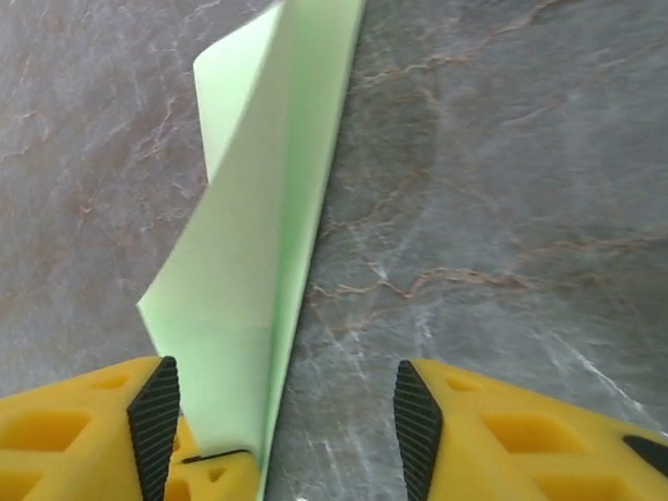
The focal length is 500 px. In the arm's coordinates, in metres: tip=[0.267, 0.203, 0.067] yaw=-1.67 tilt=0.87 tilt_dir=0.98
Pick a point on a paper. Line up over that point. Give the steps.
Paper: at (231, 340)
Where the gripper would land: (431, 315)
Error right in the image ≈ -0.060 m
Error up in the image ≈ -0.017 m
Image right, in the arm's axes = (cos(yaw), sin(yaw)) = (cos(-1.67), sin(-1.67)) = (-0.099, -0.995)
Image up, in the arm's axes = (-sin(yaw), cos(yaw)) = (0.995, -0.099)
Move = error right × image right + error up × image up = -0.060 × (-0.099, -0.995) + (-0.017) × (0.995, -0.099) = (-0.011, 0.061) m
Goal = tip + move = (0.267, 0.203) + (-0.011, 0.061) = (0.256, 0.264) m
Distance to move = √((-0.011)² + 0.061²) = 0.062 m
Lined up already (within 0.02 m)? 0.062 ≥ 0.02, so no
